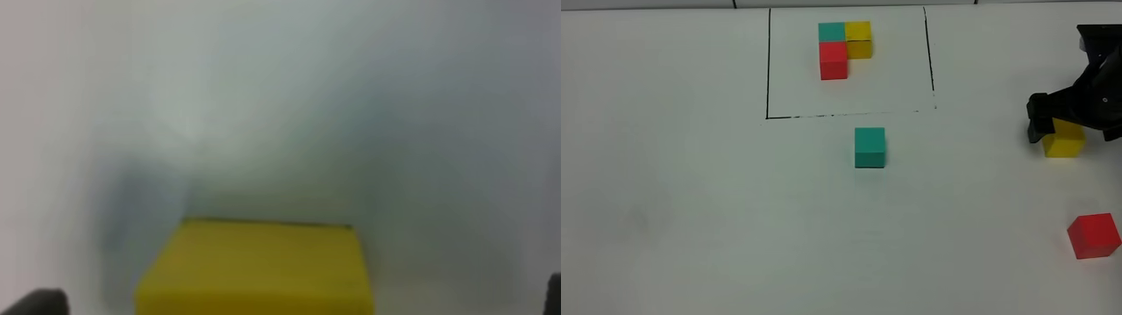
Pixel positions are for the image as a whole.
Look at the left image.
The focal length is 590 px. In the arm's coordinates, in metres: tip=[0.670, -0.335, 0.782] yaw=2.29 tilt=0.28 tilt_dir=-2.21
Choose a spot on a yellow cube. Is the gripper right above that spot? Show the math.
Yellow cube: at (254, 302)
Spot straight below the gripper: (294, 309)
Gap right in the picture ≈ -0.006 m
Gap up in the picture ≈ 0.012 m
Picture right, in the arm's axes = (cos(yaw), sin(yaw)) = (cos(2.29), sin(2.29)) = (-0.659, 0.752)
Picture up, in the arm's axes = (-sin(yaw), cos(yaw)) = (-0.752, -0.659)
Move = gap right × picture right + gap up × picture up = -0.006 × (-0.659, 0.752) + 0.012 × (-0.752, -0.659) = (-0.005, -0.012) m
Target = tip + move = (0.670, -0.335) + (-0.005, -0.012) = (0.665, -0.347) m
Distance to move = √((-0.005)² + (-0.012)²) = 0.013 m
Lined up (within 0.02 m)? 0.013 < 0.02, so yes
